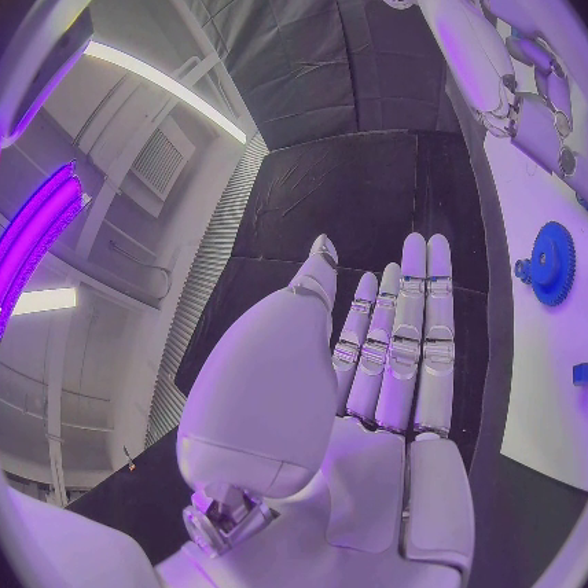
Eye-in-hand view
[request] What depth would a depth sensor at the camera report for the spot at pixel (149, 326)? Answer in inches. Round it. Format: JSON
[reply] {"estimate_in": 51}
[request] Depth to the spot at pixel (436, 150), please. Answer in inches. Round it. Format: JSON
[reply] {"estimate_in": 27}
[request] distance camera the spot at pixel (324, 114)
Answer in inches. Round it. Format: JSON
[reply] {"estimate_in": 37}
[request] At what distance from the camera does the spot at pixel (242, 129) appear? Answer in inches. Round it. Format: JSON
[reply] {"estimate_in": 70}
[request] Which is nearer to the camera, would you say: the spot at pixel (147, 264) or the spot at pixel (410, 169)? Format: JSON
[reply] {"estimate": "spot at pixel (410, 169)"}
[request] what is distance of the spot at pixel (275, 227) to the camera
Answer in inches. Round it. Format: JSON
[reply] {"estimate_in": 39}
[request] Find the distance between the spot at pixel (242, 129) and the spot at pixel (410, 169). Answer in inches. Round it. Format: JSON
[reply] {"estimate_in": 72}
